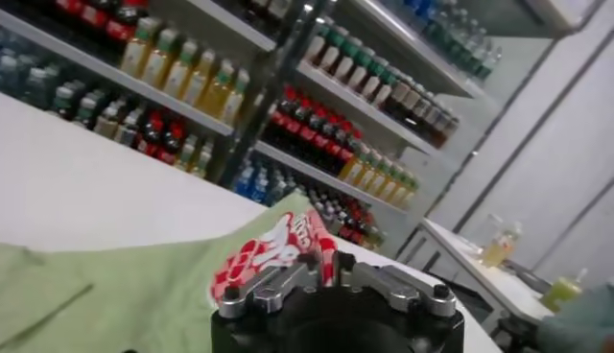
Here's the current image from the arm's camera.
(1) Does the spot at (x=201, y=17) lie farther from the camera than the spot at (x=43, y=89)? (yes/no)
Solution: yes
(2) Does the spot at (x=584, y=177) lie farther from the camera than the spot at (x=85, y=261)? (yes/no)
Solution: yes
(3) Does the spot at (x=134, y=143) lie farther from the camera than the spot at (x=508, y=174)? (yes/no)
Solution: no
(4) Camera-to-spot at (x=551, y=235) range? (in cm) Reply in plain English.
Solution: The spot at (x=551, y=235) sits about 295 centimeters away.
